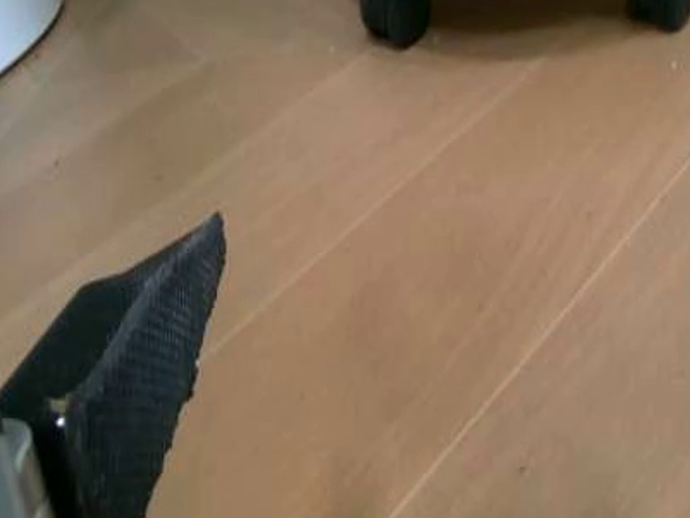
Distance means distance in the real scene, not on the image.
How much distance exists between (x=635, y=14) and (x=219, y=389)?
16.02 inches

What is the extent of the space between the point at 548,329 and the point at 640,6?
26.3 centimetres

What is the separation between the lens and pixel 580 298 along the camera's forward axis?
326mm

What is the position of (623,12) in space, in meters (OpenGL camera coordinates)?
(0.253, 0.168, -0.476)

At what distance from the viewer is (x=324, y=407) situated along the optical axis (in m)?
0.33

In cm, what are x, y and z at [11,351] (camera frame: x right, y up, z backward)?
(-23.5, -4.9, -42.2)

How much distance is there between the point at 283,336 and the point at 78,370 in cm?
28.7

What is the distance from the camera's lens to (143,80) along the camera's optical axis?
605mm

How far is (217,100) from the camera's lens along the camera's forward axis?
1.791 ft

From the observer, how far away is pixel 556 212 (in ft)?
1.20

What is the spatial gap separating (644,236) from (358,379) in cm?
19.3

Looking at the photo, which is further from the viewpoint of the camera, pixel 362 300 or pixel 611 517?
pixel 362 300

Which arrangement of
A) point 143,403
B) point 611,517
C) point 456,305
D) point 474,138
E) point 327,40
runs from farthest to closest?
point 327,40 > point 474,138 > point 456,305 > point 611,517 > point 143,403

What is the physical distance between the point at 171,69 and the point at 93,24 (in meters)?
0.19

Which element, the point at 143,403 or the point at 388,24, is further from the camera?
the point at 388,24

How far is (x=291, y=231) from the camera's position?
0.42m

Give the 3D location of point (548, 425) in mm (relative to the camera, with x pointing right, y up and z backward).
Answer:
(108, -67, -290)

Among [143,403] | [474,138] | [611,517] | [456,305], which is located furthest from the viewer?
[474,138]

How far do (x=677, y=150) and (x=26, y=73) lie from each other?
2.262ft

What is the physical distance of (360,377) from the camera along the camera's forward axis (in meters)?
0.34

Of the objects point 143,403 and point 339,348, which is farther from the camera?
point 339,348

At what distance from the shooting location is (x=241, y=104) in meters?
0.53

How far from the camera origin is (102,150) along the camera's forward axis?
0.55m
